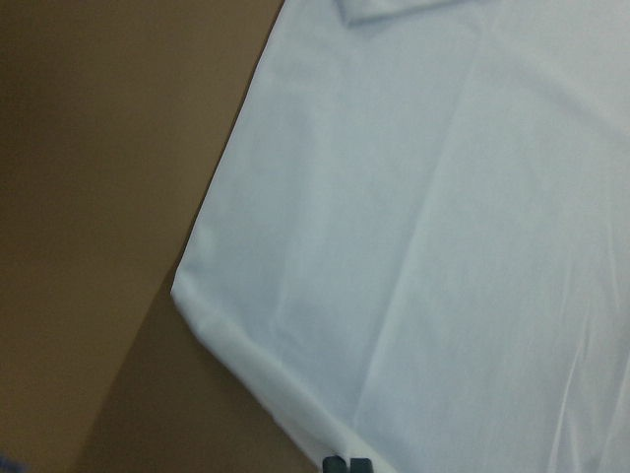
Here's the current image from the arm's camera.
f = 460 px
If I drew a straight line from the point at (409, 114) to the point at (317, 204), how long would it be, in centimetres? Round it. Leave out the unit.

9

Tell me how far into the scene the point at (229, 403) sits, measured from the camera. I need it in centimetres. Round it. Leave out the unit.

27

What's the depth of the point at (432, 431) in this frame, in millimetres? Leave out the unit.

320

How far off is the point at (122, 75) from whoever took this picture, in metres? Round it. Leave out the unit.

0.26

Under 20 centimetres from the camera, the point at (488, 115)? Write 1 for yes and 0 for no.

0

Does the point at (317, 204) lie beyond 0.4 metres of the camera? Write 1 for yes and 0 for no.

0

